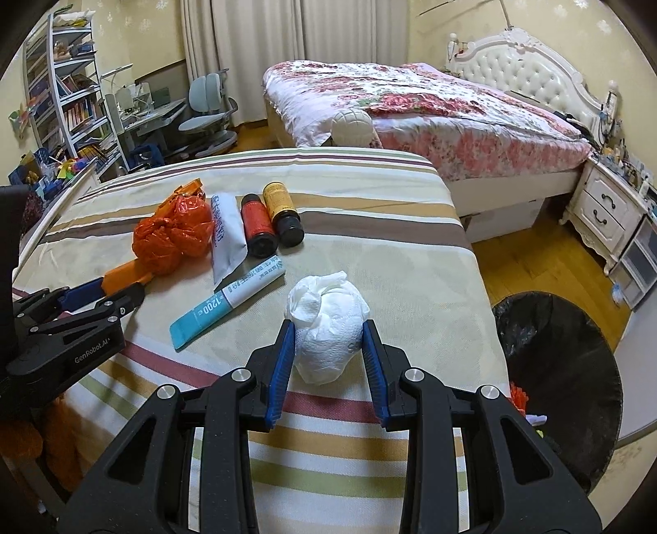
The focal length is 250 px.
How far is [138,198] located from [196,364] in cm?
31.2

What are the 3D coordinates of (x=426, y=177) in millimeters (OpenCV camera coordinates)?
(117, -106, 279)

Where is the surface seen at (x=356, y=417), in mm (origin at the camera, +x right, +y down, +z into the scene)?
(14, 79, 113)

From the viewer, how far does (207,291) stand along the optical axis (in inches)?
6.81

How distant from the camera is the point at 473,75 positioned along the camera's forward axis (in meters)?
1.70

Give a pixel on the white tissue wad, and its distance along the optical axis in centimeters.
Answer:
(328, 329), 11.6 centimeters

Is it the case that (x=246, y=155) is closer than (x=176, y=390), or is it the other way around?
(x=176, y=390)

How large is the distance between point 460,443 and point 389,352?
3.22 inches

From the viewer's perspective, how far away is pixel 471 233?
103.6 centimetres

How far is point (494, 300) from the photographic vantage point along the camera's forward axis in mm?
882

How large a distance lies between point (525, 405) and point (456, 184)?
0.70 metres

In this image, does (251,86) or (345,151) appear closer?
(345,151)

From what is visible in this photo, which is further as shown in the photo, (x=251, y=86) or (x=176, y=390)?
(x=251, y=86)

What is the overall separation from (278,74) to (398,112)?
127.7 cm

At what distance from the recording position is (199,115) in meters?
2.00

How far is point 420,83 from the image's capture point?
1.03 meters

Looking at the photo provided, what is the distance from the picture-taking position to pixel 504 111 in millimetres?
683

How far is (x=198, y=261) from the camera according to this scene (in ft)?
0.64
